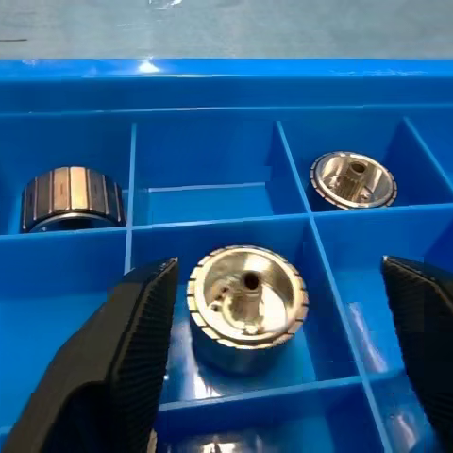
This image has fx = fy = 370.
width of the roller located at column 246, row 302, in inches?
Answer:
About 1.4 inches.
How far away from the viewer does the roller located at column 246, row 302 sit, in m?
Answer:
I'd estimate 0.113 metres.
